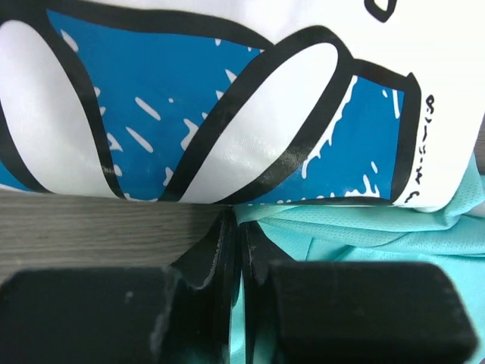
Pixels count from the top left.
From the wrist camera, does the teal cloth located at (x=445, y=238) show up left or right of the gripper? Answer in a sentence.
Compared with the jaws, the teal cloth is off to the right.

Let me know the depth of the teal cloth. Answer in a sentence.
The teal cloth lies at roughly 0.154 meters from the camera.

